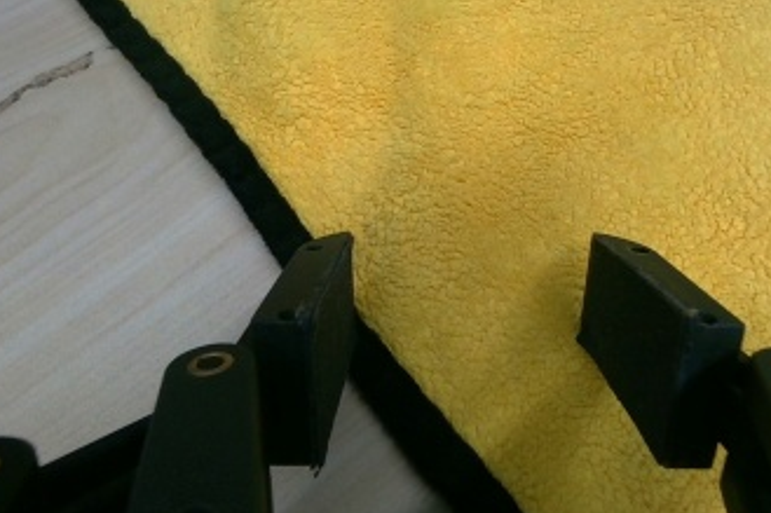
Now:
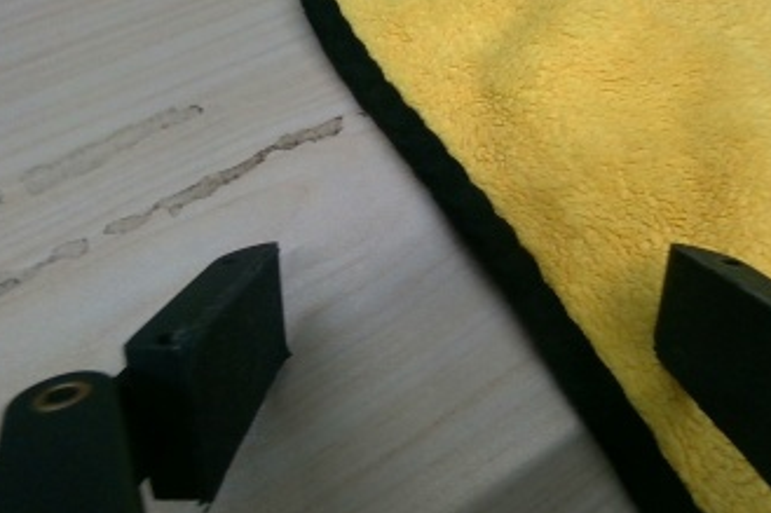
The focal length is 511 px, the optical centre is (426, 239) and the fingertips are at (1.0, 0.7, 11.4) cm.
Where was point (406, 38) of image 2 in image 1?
out of view
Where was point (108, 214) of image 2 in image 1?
out of view
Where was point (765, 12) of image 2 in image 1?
out of view
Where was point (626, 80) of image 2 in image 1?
out of view
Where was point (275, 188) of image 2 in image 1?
[30, 121]
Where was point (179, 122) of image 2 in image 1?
out of view
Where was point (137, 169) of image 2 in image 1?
out of view
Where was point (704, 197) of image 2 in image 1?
[399, 78]
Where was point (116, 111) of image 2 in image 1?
out of view
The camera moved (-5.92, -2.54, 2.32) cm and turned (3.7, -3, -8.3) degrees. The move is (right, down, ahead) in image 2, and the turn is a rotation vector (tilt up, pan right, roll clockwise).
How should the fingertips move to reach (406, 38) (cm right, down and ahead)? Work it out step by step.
Same point in image 1: out of view, so can't triangulate
Depth ~ 14.2 cm
Right of the camera = (x - centre x) * depth / focal length = (406 - 426) * 14.2 / 511 = -0.6 cm
Down from the camera = (y - centre y) * depth / focal length = (38 - 239) * 14.2 / 511 = -5.6 cm
Offset = (right, down, depth) - fingertips = (-0.6, -5.6, 14.2) - (1.0, 0.7, 11.4) = (-1.6, -6.3, 2.8) cm
If I closed now, would that point be between the fingertips? no
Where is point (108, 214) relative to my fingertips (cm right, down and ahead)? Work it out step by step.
Same point in image 1: out of view, so can't triangulate
Depth ~ 11.9 cm
Right of the camera = (x - centre x) * depth / focal length = (108 - 426) * 11.9 / 511 = -7.4 cm
Down from the camera = (y - centre y) * depth / focal length = (214 - 239) * 11.9 / 511 = -0.6 cm
Offset = (right, down, depth) - fingertips = (-7.4, -0.6, 11.9) - (1.0, 0.7, 11.4) = (-8.4, -1.3, 0.5) cm
If I closed now, would that point be between the fingertips? no
